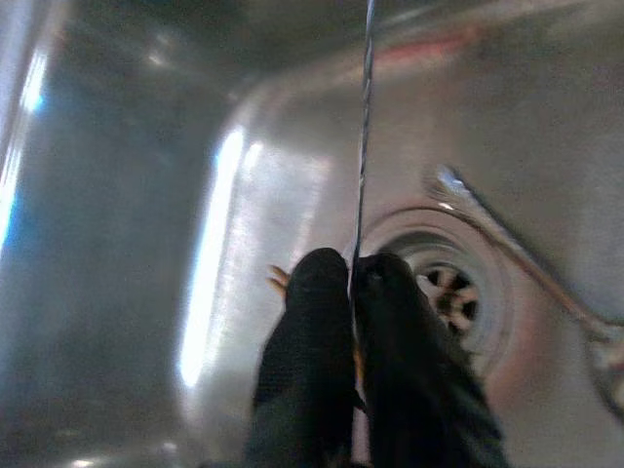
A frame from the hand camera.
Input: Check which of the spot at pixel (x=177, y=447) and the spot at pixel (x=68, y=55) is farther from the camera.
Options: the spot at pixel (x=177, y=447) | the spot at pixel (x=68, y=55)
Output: the spot at pixel (x=177, y=447)
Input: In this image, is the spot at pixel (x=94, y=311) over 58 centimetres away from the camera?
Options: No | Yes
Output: No
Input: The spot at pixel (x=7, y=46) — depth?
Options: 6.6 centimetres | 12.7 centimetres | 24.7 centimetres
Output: 24.7 centimetres
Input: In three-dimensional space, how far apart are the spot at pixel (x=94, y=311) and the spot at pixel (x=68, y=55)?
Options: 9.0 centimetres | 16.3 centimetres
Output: 16.3 centimetres
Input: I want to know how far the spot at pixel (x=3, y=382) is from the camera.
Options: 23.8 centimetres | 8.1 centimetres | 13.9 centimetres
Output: 23.8 centimetres
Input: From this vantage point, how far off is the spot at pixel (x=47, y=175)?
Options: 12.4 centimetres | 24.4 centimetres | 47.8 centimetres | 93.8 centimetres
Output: 24.4 centimetres
